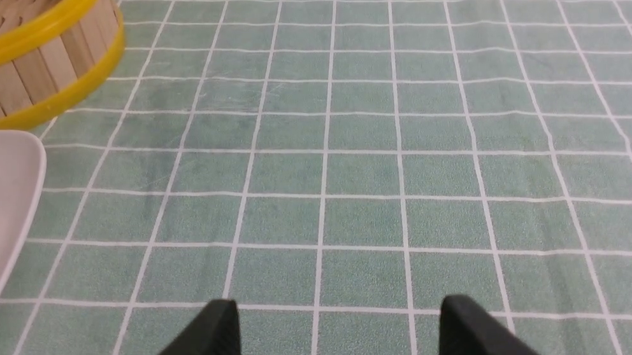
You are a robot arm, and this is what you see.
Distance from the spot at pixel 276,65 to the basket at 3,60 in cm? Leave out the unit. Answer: 18.4
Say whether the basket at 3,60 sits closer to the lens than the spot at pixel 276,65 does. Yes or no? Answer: Yes.
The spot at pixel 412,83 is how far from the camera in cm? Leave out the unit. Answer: 42.2
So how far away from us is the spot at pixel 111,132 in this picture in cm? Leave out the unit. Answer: 39.4
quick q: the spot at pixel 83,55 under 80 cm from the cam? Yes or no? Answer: Yes.
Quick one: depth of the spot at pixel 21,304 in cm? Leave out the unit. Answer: 29.7
